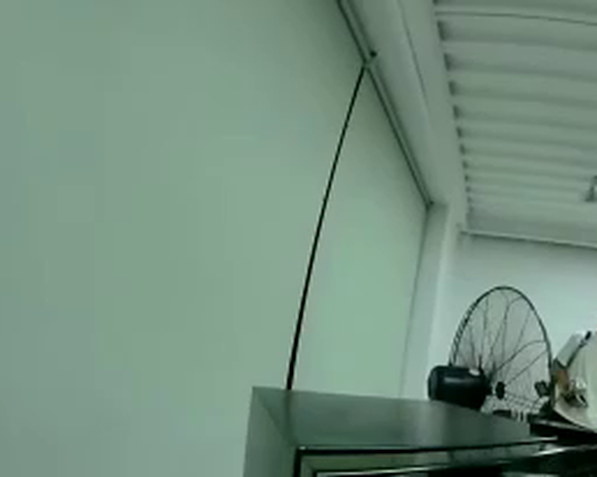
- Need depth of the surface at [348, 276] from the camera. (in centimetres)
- Approximately 183.1 cm.
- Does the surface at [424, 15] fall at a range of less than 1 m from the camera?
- No
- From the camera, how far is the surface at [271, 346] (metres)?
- It's roughly 1.320 m from the lens.
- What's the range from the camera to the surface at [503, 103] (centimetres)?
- Maybe 210.2 cm.
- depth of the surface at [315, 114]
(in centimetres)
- Approximately 150.0 cm.
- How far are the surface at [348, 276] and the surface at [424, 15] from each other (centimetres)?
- Roughly 145.2 cm.
